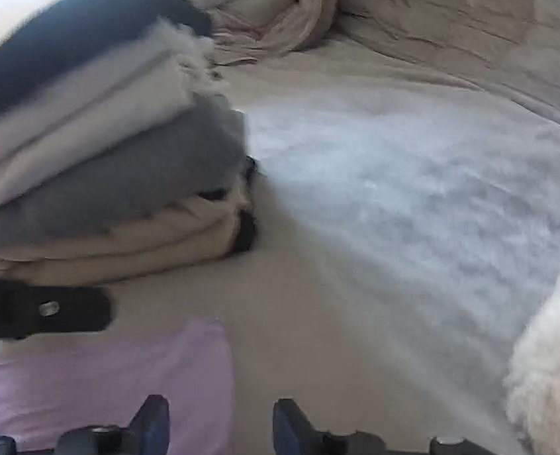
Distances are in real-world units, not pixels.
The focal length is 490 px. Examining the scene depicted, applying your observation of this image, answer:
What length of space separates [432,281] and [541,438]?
11.5 cm

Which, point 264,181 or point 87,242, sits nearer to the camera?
point 87,242

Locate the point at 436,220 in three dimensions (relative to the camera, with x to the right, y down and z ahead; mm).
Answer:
(100, -6, 304)

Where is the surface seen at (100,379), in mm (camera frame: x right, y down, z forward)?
(-90, 76, 230)

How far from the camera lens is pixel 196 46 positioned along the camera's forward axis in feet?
0.948

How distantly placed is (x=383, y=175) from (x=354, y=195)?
0.113 ft

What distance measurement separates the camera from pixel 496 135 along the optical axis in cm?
38.1

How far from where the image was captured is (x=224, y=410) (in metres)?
0.202

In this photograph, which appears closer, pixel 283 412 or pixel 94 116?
pixel 283 412

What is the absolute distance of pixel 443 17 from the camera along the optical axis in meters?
0.617

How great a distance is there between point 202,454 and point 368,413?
0.229ft

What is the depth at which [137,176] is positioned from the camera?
266 mm

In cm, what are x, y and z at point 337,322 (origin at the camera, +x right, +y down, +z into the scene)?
(2.9, 4.6, 24.0)

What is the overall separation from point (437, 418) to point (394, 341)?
49mm

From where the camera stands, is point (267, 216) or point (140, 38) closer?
point (140, 38)

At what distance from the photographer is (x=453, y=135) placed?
0.400 m

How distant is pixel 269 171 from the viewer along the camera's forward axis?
0.412 meters

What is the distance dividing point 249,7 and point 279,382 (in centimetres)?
79.9

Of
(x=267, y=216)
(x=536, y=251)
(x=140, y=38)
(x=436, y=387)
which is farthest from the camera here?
(x=267, y=216)

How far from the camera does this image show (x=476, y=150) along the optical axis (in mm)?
368

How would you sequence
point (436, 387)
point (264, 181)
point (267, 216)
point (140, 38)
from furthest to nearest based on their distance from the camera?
1. point (264, 181)
2. point (267, 216)
3. point (140, 38)
4. point (436, 387)

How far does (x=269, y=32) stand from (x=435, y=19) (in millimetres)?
338

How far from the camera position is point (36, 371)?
0.792 ft
